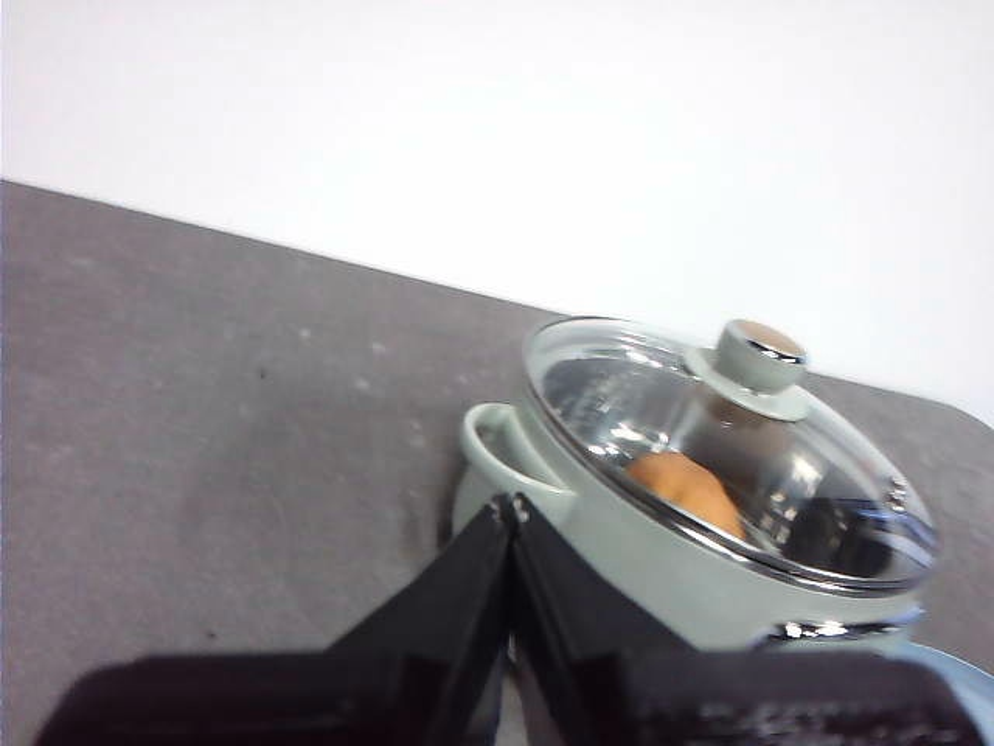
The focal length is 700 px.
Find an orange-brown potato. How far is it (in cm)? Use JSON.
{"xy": [671, 474], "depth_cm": 40.1}
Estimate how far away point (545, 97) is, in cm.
75.5
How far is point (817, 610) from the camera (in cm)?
28.9
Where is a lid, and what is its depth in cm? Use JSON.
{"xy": [833, 504], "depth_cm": 42.8}
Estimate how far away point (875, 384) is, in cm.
103.0
